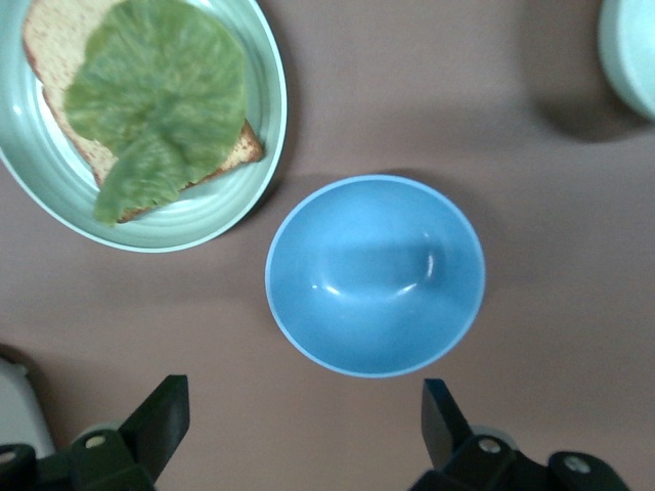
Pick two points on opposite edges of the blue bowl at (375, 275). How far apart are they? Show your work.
Physical size ≈ 13.4 cm
Edge pixels: (265, 276), (485, 276)
Size in the image = 485 − 265 = 220 px
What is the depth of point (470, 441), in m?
0.108
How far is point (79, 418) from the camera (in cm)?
36.2
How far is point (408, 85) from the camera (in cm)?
25.9
